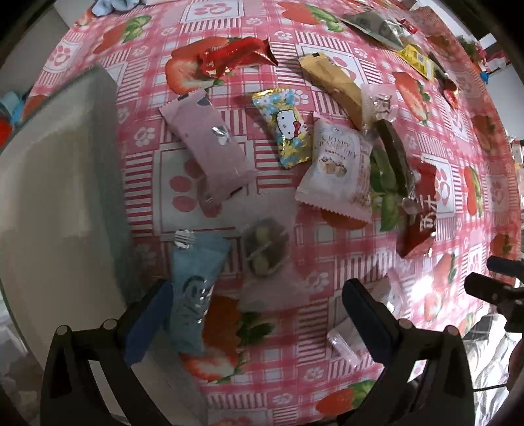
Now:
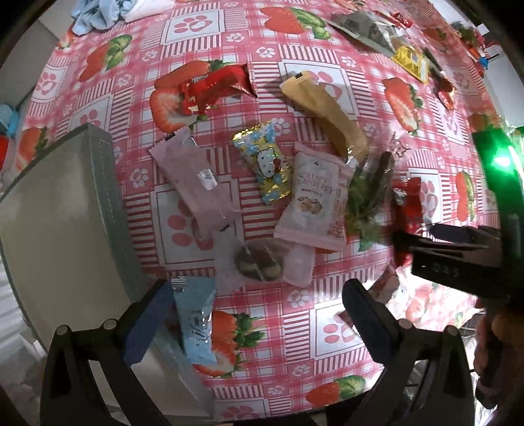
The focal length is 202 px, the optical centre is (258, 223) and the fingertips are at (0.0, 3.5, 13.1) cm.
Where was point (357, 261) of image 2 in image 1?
[379, 242]
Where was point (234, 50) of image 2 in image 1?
[253, 31]
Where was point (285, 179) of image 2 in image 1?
[304, 144]
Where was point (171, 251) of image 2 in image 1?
[169, 217]
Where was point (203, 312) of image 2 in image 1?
[205, 281]
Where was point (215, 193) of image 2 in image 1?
[229, 150]
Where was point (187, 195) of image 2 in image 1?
[197, 151]
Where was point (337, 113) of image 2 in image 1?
[354, 89]
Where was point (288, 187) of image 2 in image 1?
[307, 153]
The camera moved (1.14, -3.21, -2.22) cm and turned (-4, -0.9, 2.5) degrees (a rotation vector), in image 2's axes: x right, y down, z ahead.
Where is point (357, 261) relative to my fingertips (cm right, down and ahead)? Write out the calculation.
In image 1: (379, 242)
Lens distortion: too large to triangulate
Estimated depth ≈ 16.2 cm
Right of the camera ≈ 8.8 cm
Down from the camera ≈ 3.4 cm
From the fingertips = (right, down, depth) - fingertips = (8.8, 3.4, 16.2) - (0.0, 3.5, 13.1) = (8.8, -0.1, 3.1) cm
Between the fingers? no
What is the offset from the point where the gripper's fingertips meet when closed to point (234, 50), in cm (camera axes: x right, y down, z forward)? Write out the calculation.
In image 1: (253, 31)
Lens distortion: too large to triangulate
Estimated depth ≈ 13.9 cm
Right of the camera ≈ -2.2 cm
Down from the camera ≈ -16.5 cm
From the fingertips = (right, down, depth) - fingertips = (-2.2, -16.5, 13.9) - (0.0, 3.5, 13.1) = (-2.2, -20.0, 0.8) cm
Between the fingers? no
